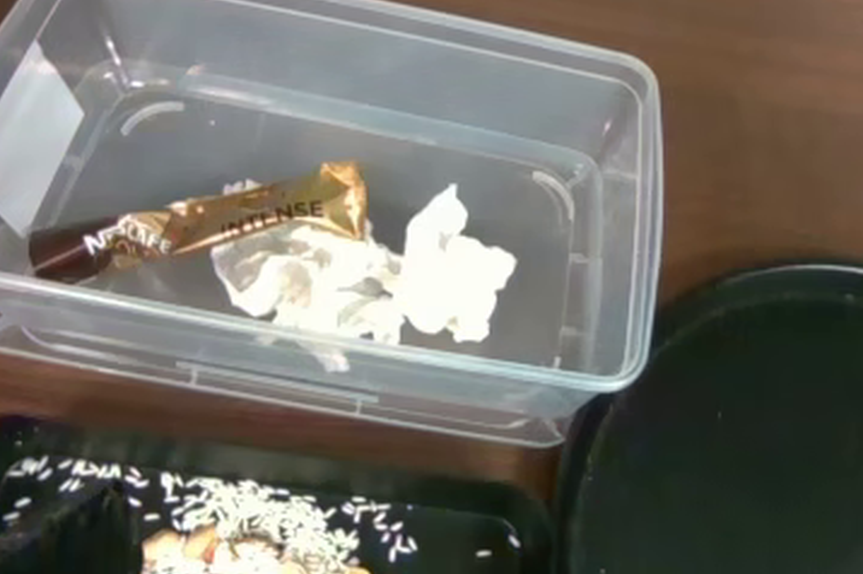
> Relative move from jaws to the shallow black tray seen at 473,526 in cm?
Left: 2.5 cm, then down: 22.9 cm, then forward: 21.8 cm.
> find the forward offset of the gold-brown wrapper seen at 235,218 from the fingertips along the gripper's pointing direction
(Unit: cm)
30.0 cm.
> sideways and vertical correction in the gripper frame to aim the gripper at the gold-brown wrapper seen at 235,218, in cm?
Left: 15.1 cm, then down: 9.7 cm.
